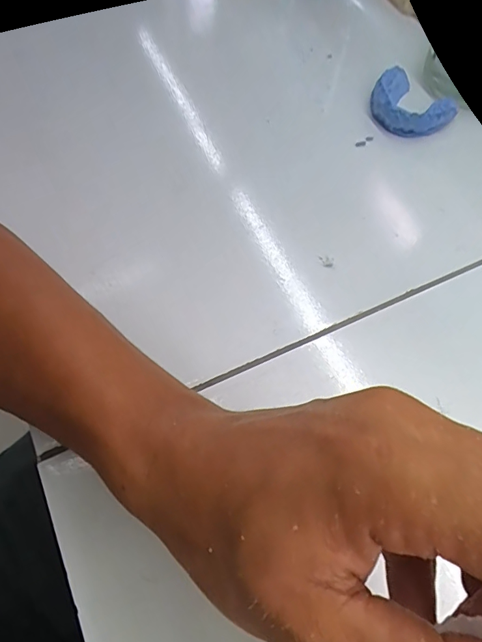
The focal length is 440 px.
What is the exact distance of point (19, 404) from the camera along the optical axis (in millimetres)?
189

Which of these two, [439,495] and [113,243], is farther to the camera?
[113,243]

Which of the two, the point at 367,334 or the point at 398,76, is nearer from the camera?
the point at 367,334

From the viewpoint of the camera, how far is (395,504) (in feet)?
0.353

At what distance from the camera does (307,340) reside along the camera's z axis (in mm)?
257

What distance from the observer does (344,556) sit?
0.123 m

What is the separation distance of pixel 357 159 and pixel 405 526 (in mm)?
658

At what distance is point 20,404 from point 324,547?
140 millimetres

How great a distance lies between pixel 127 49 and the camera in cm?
47.9

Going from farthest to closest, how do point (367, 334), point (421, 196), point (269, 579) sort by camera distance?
point (421, 196), point (367, 334), point (269, 579)

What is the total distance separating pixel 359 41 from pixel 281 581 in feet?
1.688

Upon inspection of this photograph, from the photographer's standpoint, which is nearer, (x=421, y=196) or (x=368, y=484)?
(x=368, y=484)

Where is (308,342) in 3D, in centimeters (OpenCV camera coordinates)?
(4.0, 1.2, 25.8)

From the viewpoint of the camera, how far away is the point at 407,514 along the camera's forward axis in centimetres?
10.6

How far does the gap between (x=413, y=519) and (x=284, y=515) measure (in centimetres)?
3.4

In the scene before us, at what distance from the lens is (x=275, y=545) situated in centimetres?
12.0

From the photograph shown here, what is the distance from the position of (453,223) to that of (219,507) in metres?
0.778

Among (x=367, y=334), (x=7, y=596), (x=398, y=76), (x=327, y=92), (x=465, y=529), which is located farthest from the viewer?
(x=327, y=92)

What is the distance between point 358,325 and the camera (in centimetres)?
26.6

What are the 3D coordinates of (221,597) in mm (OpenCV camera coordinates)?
(-6, 85, 135)

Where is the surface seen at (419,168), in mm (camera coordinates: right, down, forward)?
(283, -241, 694)

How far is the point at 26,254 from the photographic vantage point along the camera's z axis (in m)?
0.223

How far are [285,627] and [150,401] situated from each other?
0.286 feet
